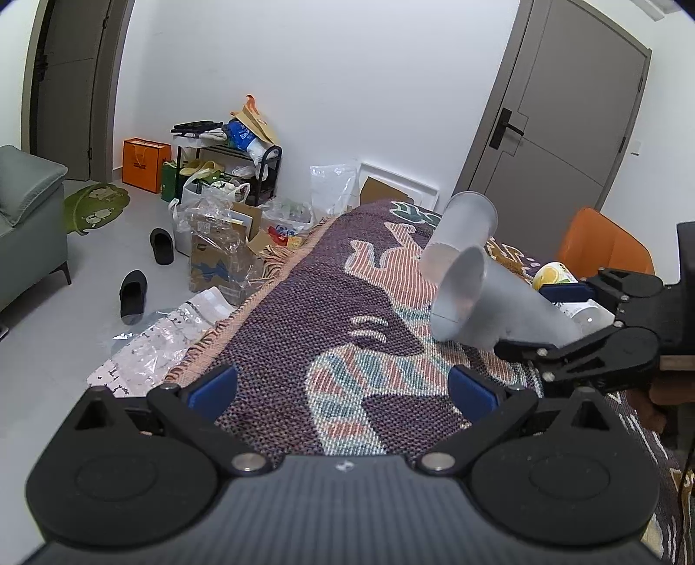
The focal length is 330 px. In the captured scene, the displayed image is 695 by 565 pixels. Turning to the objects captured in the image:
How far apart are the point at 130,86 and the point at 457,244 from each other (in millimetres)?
2508

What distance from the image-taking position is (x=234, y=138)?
151.6 cm

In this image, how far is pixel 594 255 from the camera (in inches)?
28.55

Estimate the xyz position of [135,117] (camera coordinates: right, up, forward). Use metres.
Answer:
(-1.551, 1.298, 1.773)

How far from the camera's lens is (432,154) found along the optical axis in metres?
1.572

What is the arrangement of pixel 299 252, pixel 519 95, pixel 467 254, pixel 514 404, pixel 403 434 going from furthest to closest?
pixel 519 95 → pixel 299 252 → pixel 467 254 → pixel 403 434 → pixel 514 404

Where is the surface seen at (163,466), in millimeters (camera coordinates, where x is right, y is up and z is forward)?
(-36, -35, 51)

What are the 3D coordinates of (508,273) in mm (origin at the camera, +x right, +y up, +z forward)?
(130, 15, 233)

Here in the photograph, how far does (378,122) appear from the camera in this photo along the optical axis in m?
1.552

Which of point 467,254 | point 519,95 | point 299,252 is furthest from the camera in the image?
point 519,95

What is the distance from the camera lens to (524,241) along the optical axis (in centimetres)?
166.2

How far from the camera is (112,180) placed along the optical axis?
184.7cm

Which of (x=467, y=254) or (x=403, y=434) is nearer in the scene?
(x=403, y=434)

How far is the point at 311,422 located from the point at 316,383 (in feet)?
0.098

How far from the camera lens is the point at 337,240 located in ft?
1.231

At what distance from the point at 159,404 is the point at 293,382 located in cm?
12.1

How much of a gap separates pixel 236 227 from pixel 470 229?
0.946 m

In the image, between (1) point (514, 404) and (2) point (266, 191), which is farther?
(2) point (266, 191)

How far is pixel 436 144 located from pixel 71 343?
6.275 feet

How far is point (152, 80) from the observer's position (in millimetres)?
1608

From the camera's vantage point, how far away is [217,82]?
1579 millimetres

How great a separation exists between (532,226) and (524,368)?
5.497 feet

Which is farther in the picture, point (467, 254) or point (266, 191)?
point (266, 191)
